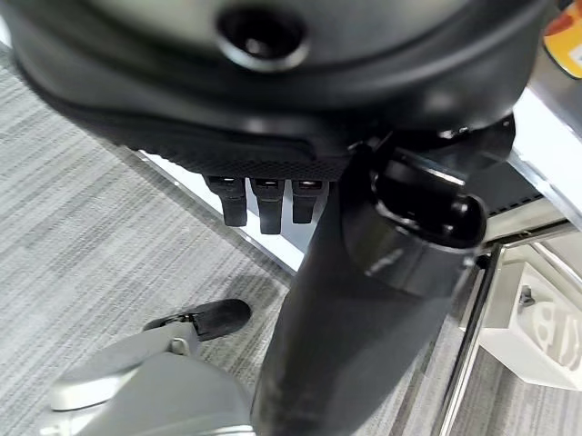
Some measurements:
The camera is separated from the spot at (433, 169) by 6.5 cm.
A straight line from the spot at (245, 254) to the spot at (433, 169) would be 59.6 cm long.
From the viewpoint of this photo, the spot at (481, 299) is 57.3 cm away.
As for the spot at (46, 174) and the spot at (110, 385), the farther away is the spot at (46, 174).
